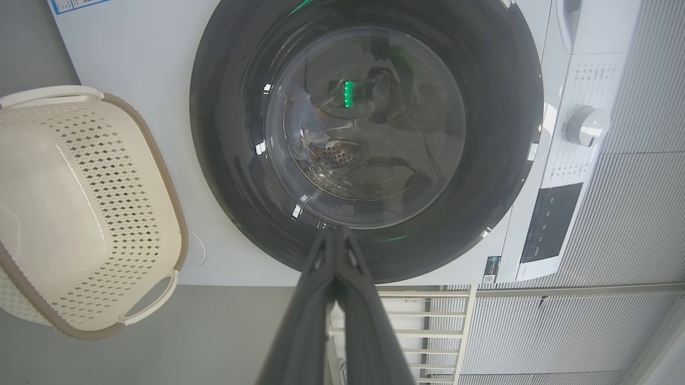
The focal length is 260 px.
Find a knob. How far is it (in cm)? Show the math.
Position in the image: (585, 125)
Edges: (573, 114), (599, 136)
Size in pixels = sqrt((599 - 573)^2 + (136 - 114)^2) = 34 px
Physical size: about 5.2 cm
Distance from the camera = focal length * physical size / size in pixels = 260 * 5.2 / 34 = 39.8 cm
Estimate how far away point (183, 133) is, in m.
0.42
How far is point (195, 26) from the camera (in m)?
0.35
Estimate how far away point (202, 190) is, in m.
0.47
